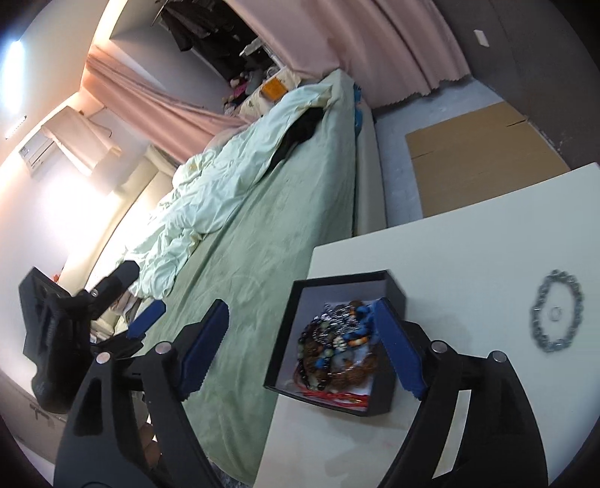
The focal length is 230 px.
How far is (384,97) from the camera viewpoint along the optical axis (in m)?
1.254

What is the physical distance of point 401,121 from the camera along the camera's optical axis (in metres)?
1.215

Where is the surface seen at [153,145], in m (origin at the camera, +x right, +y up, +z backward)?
(-1.606, 1.040, -2.000)

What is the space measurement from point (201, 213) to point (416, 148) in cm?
103.0

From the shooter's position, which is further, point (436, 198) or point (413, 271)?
point (436, 198)

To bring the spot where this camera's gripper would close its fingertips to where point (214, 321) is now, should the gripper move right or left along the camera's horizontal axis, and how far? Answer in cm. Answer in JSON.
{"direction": "left", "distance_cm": 4.0}

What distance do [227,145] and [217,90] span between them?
1400 millimetres

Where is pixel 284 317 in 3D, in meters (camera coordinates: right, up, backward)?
(-0.016, -0.077, -0.223)

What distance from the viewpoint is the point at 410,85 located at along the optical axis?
1.127m

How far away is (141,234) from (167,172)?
131.0 cm

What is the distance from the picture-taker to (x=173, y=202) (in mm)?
1253

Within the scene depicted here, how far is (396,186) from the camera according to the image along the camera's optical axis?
0.956 meters

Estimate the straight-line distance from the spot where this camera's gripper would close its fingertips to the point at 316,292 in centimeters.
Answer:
11.5

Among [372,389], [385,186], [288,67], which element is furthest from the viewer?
[288,67]

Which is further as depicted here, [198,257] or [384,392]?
[198,257]

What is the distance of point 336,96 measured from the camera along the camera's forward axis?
82.4cm

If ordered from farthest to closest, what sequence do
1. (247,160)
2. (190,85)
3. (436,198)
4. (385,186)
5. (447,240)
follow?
(190,85), (385,186), (436,198), (247,160), (447,240)

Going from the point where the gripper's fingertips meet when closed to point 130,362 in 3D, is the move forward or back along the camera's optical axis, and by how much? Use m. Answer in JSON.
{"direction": "back", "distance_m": 0.066}

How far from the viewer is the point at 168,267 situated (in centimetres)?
82.0

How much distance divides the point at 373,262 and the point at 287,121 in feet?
1.922

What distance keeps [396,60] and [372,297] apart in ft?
4.894

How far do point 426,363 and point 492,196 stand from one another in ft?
2.763

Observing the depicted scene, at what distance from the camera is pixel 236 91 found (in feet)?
6.858

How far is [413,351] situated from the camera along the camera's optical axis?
72 mm

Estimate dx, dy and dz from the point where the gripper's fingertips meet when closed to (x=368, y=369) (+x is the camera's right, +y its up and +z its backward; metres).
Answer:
(0.060, -0.078, -0.047)

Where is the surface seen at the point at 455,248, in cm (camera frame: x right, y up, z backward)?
(16.0, -0.8, -20.0)

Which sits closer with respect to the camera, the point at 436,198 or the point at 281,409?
the point at 281,409
